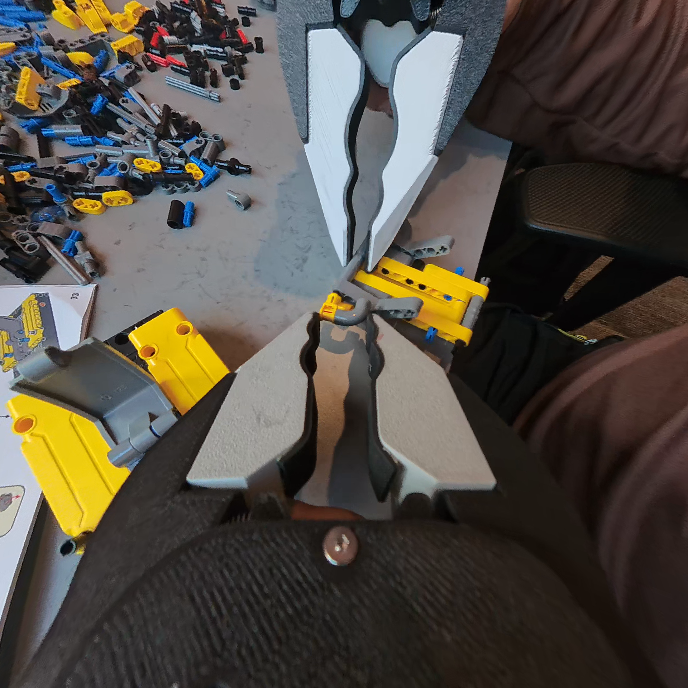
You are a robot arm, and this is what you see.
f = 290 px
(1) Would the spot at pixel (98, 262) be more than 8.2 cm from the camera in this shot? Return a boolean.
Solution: True
